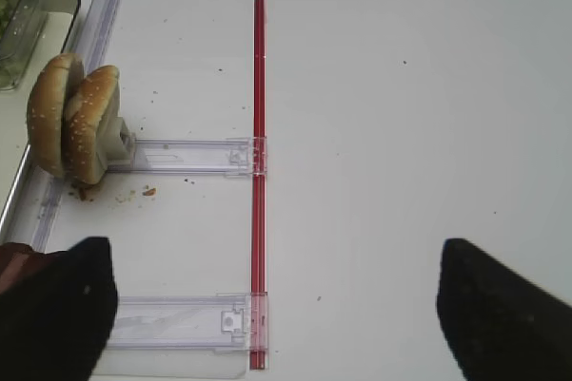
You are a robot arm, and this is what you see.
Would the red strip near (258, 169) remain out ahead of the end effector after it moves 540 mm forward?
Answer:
Nope
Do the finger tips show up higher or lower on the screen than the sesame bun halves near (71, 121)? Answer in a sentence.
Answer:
In the camera image, the finger tips appear lower than the sesame bun halves near (71, 121).
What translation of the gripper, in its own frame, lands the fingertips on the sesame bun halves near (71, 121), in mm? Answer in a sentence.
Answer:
Using the gripper's own axes, the move from the fingertips to the sesame bun halves near (71, 121) is 140 mm to the left, 29 mm down and 208 mm forward.
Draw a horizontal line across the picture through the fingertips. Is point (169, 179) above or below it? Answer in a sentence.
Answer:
In the picture, point (169, 179) is above the fingertips.
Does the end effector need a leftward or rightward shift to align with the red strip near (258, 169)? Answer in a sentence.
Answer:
With the gripper as reference, the red strip near (258, 169) sits to the left.
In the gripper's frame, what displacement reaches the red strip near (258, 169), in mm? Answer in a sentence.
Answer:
The TCP reaches the red strip near (258, 169) after a tool-frame translation of 15 mm to the left, 93 mm down and 265 mm forward.
